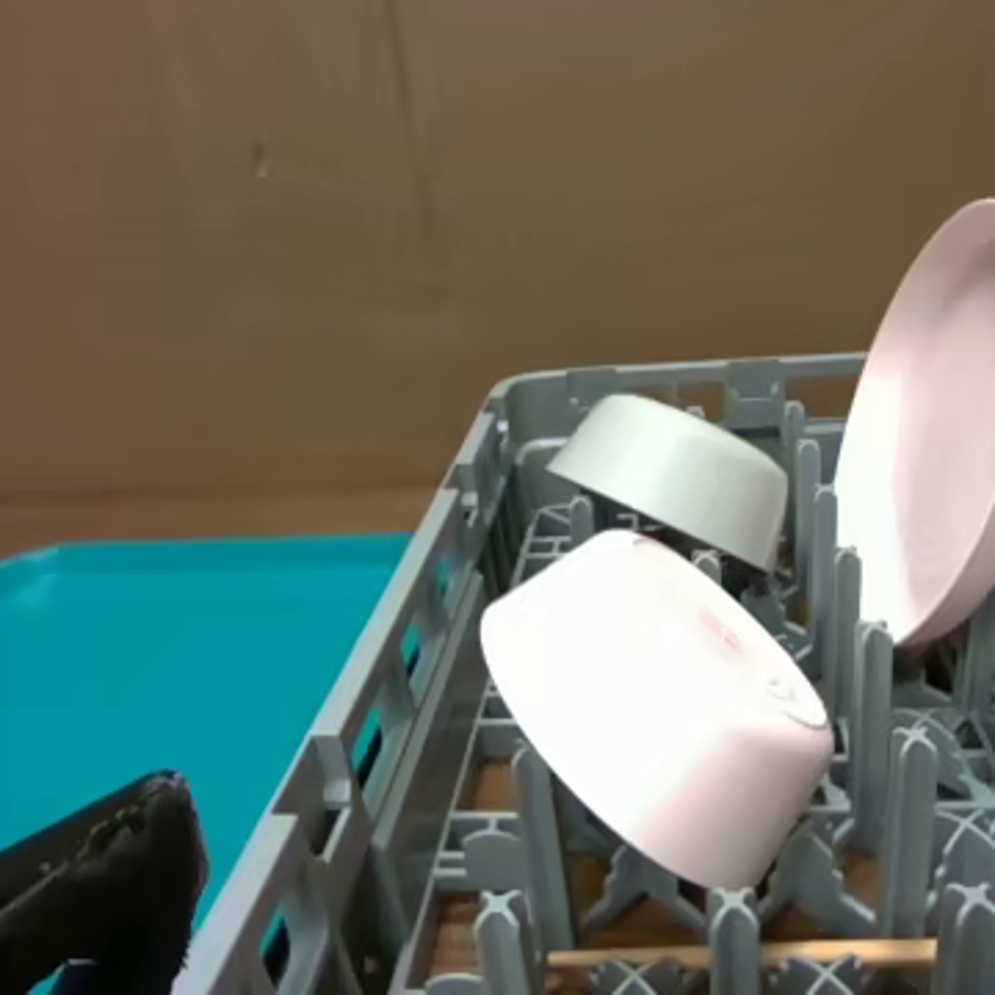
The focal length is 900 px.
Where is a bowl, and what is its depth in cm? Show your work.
Position in the image: (661, 700)
Opposite edges: (537, 579), (789, 831)
Apparent size = sqrt((789 - 537)**2 + (831 - 579)**2) = 356 px
Actual size ~ 10.1 cm
Depth = focal length * actual size / apparent size = 900 * 10.1 / 356 = 25.5 cm
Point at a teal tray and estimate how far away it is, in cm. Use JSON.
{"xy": [114, 661], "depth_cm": 46.6}
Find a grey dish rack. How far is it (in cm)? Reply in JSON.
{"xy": [440, 869], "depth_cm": 30.5}
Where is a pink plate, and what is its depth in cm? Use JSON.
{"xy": [960, 396], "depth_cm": 37.8}
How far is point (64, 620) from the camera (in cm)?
51.0
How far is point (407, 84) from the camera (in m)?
0.540
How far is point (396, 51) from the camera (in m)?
0.533
